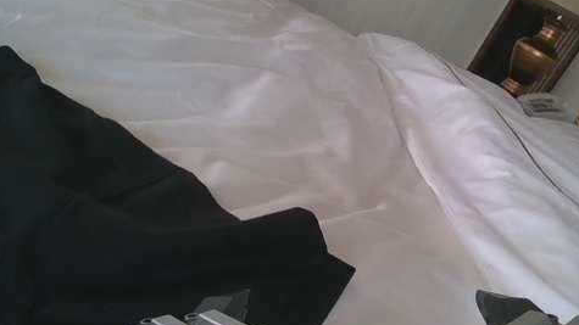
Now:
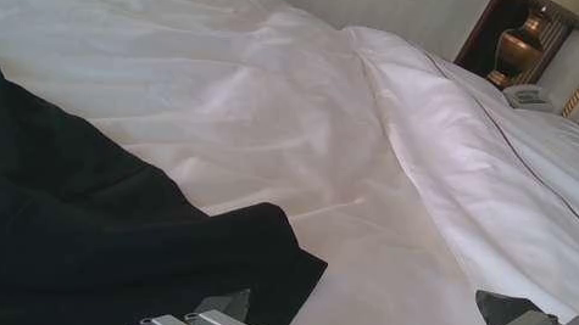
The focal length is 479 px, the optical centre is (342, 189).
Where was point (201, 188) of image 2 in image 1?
[230, 191]
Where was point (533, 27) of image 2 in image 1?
[548, 35]
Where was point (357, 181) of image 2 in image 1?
[378, 187]
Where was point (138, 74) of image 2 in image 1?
[165, 78]
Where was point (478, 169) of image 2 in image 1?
[497, 177]
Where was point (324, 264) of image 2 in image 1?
[352, 269]
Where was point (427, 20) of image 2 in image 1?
[441, 26]
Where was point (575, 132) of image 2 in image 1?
out of view
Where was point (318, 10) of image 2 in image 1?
[333, 16]
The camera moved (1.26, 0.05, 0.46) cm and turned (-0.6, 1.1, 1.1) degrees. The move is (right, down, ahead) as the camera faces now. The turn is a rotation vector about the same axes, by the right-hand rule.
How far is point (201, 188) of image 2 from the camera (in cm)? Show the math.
In image 1: (230, 191)
Lens distortion: small
With the camera's turn undone = (230, 191) rotated by (0.6, -1.1, -1.1) degrees = (220, 188)
Parallax in x = 220 - 201 = 19 px
Pixels from centre = 220 - 342 = -122 px
Depth = (focal length * move right - pixels from centre * move ahead) / parallax = (479 * 1.26 - (-122) * 0.46) / 19 = (603.54 - (-56.12)) / 19 = 659.66 / 19 = 34.7 cm
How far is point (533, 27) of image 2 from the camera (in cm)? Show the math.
In image 1: (548, 35)
Lens distortion: small
With the camera's turn undone = (548, 35) rotated by (0.6, -1.1, -1.1) degrees = (535, 27)
Parallax in x = 535 - 533 = 2 px, too small to triangulate
Depth ~ 211.4 cm
